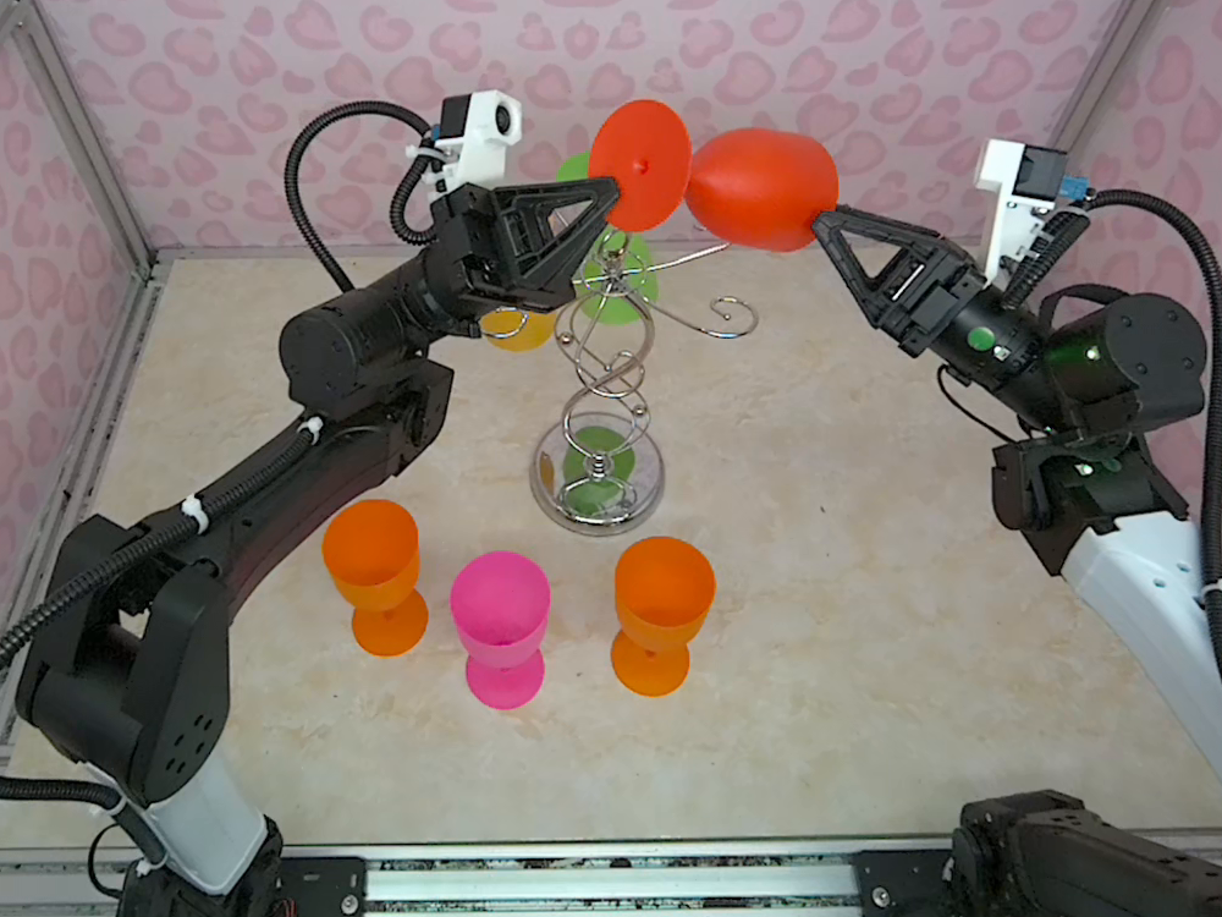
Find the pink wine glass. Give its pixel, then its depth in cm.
(504, 631), 73.0 cm
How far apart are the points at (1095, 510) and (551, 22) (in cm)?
72.4
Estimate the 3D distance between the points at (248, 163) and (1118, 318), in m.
0.953
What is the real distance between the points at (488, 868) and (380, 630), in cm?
23.1
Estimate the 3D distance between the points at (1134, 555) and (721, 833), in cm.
45.6
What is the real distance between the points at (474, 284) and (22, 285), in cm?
70.3
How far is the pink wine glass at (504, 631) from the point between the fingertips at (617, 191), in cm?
38.1
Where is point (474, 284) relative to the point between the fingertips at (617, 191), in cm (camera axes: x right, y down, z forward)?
-8.5, 5.5, 0.1
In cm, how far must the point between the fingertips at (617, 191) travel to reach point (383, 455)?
23.1
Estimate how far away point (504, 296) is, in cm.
57.4
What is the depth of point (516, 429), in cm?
104.9
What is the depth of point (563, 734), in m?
0.840
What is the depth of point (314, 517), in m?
0.561
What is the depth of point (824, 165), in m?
0.620
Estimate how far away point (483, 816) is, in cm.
79.9
